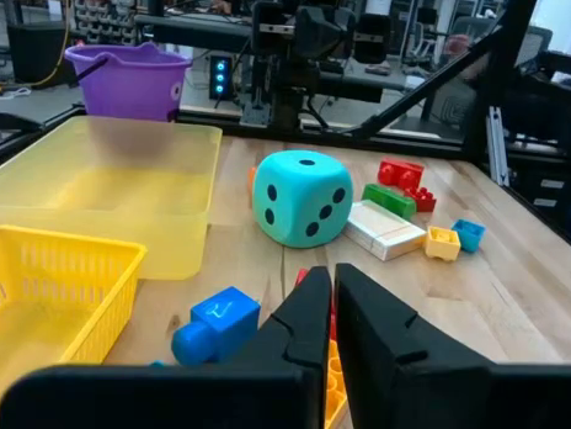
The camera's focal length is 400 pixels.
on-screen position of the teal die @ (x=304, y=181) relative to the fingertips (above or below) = above
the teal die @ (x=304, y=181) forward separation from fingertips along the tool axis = 0.26 metres
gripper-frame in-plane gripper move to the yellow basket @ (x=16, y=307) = 0.22 metres to the left, then 0.11 metres down
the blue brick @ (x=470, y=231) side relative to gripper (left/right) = right
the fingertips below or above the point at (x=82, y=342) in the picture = above
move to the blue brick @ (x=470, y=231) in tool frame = 0.19 metres to the right, then 0.12 metres down, then 0.32 metres forward
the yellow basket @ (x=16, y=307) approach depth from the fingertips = 0.15 metres
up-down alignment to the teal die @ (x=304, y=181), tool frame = 0.05 metres down
